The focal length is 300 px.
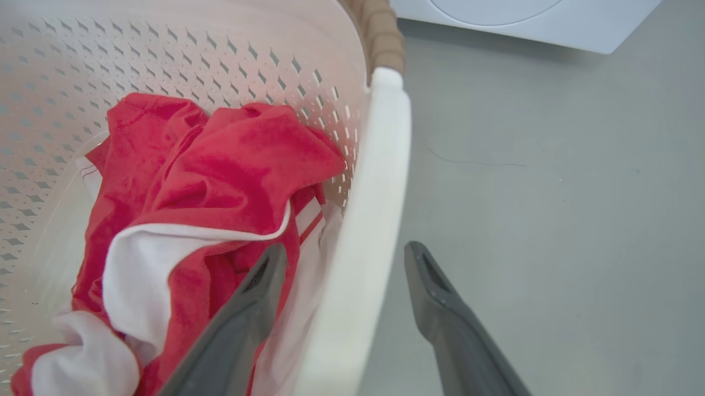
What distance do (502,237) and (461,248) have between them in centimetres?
3.0

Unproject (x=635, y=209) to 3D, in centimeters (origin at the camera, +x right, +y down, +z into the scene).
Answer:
(19.8, 0.8, 20.8)

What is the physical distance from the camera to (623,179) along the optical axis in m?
0.214

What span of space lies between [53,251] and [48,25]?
0.160m

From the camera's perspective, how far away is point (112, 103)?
0.671 ft

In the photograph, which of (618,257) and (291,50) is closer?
(291,50)

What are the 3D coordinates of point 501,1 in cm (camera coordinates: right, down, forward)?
(9.6, -12.6, 19.1)

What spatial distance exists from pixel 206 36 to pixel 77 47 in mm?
100

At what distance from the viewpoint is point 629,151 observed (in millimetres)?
220

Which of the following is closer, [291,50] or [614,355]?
[291,50]

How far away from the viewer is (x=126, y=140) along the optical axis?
0.655ft

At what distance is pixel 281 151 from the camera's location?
12.8 cm

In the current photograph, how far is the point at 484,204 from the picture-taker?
21.9 cm

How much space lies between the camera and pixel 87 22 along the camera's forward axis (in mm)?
153

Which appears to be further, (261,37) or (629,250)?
(629,250)

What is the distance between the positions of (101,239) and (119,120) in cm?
8.8

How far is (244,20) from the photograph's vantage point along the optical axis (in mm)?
131

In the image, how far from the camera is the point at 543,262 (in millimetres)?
205

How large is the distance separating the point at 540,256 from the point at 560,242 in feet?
0.057

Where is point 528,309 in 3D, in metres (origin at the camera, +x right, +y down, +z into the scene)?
(0.116, 0.074, 0.198)

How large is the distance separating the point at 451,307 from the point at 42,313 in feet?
0.903
